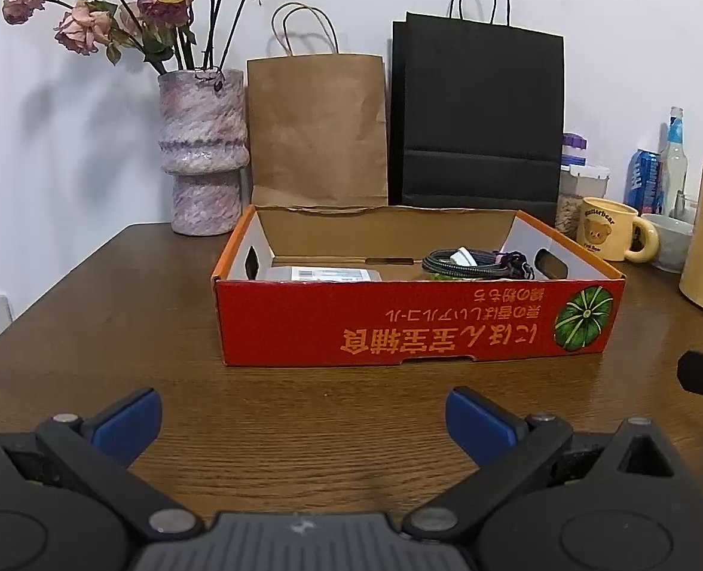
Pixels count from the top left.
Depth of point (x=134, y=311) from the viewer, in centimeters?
39.1cm

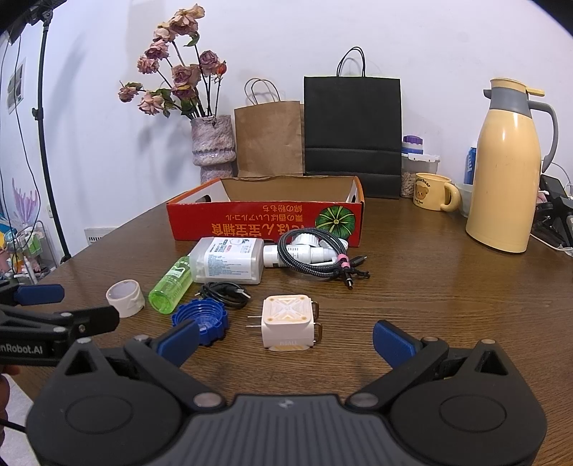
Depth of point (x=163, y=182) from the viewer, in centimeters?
90.3cm

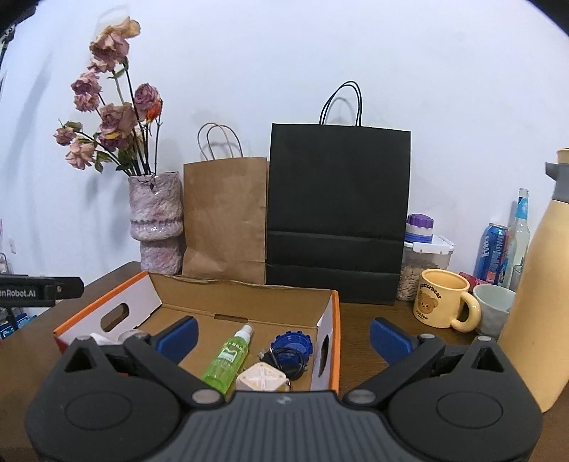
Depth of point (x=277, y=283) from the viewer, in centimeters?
50.6cm

